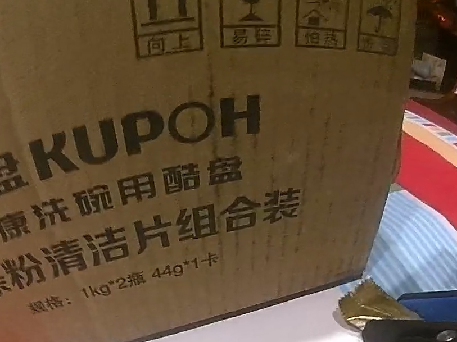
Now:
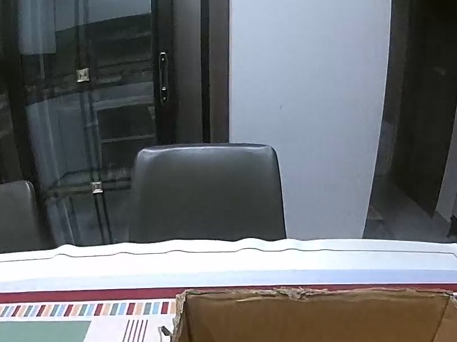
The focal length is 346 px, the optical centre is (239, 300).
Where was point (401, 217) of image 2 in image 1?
hidden
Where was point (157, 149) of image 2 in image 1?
out of view
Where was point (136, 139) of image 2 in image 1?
out of view
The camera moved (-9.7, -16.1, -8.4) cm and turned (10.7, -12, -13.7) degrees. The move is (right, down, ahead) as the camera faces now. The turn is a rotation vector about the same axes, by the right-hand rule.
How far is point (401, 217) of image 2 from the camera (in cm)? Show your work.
In image 1: hidden, so can't triangulate
Depth ≈ 248.0 cm
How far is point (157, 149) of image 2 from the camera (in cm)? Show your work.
In image 1: out of view, so can't triangulate
Depth ≈ 79.9 cm
